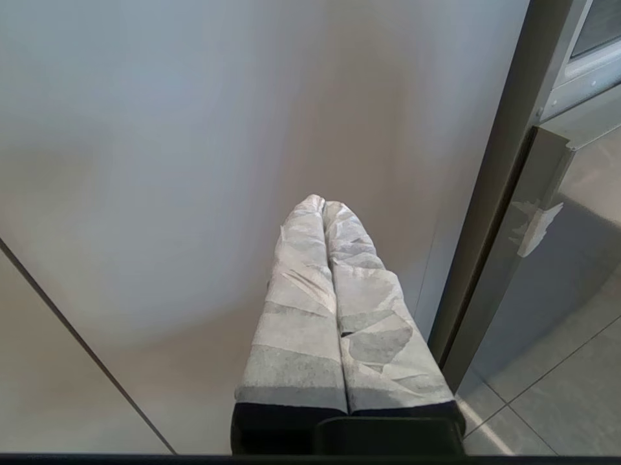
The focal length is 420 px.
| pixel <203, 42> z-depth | 27cm |
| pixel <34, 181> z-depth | 26cm |
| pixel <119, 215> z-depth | 31cm |
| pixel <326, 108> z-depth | 36cm |
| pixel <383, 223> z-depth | 52cm |
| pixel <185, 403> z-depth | 53cm |
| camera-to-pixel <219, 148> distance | 33cm |
